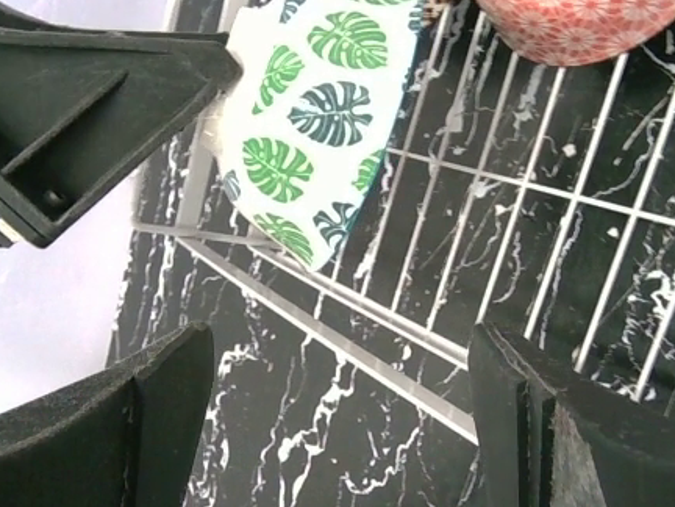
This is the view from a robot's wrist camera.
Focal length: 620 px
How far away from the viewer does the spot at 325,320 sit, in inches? 17.4
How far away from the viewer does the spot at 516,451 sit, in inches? 4.1
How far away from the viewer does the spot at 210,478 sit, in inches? 21.4
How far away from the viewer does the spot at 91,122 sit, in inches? 8.0
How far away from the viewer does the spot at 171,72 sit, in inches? 7.9
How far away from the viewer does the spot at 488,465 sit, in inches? 5.0
